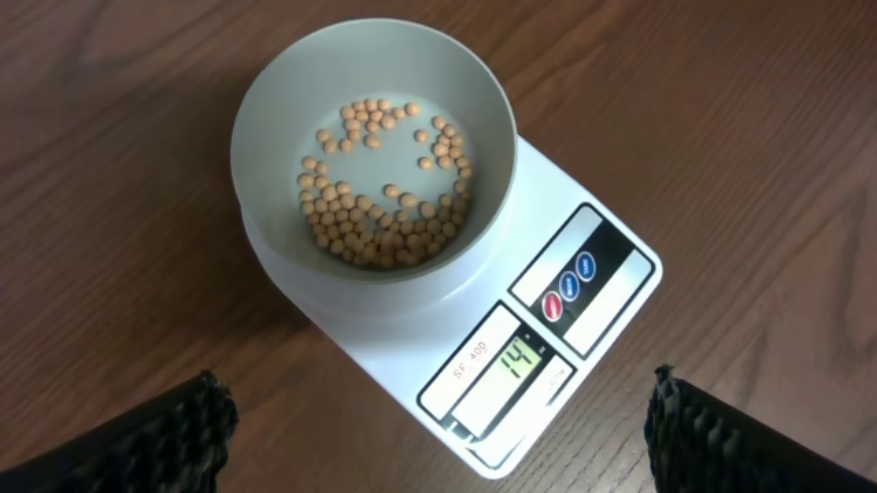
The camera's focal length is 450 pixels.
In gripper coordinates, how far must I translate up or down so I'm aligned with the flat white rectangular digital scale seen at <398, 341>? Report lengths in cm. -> down 7.2
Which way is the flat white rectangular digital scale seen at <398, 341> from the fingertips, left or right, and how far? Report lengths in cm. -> left 2.2
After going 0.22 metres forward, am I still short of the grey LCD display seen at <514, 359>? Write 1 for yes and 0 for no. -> 0
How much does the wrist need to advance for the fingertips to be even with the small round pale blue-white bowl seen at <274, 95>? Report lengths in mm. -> 139
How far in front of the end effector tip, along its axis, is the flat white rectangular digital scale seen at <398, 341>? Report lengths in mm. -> 112
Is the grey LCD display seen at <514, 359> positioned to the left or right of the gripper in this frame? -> right
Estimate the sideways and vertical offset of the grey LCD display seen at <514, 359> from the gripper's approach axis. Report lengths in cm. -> right 3.9, down 8.2
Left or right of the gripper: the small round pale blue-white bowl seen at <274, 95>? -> left
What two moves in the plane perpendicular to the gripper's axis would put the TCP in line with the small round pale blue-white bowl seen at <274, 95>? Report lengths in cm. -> left 7.5, up 4.5
